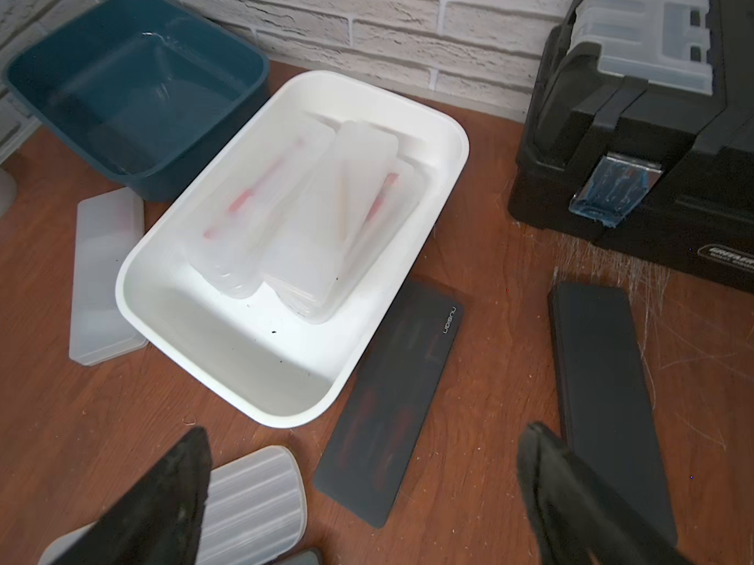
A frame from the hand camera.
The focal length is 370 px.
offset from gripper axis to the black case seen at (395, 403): Right by 0.023m, down by 0.188m
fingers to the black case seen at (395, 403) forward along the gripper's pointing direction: 0.174m
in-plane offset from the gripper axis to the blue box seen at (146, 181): Left by 0.261m, down by 0.050m
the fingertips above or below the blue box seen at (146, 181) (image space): Below
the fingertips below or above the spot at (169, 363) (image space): Below
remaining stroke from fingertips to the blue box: 0.346m
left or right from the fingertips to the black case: Right
